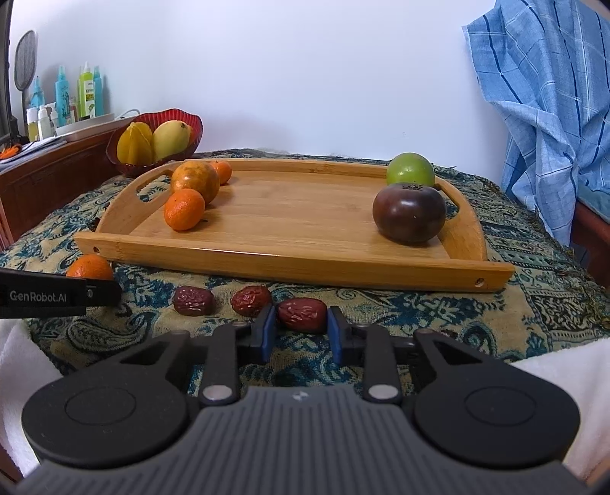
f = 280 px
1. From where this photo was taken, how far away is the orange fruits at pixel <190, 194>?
~24.0 cm
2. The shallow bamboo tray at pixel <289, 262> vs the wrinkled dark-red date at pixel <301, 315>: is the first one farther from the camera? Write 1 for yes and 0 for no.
1
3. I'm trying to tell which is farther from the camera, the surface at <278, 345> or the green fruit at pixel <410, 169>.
The green fruit at pixel <410, 169>
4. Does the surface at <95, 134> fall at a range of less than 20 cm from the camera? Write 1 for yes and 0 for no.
0
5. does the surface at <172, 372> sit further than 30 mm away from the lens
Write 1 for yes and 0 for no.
1
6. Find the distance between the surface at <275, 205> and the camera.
~30.0 cm
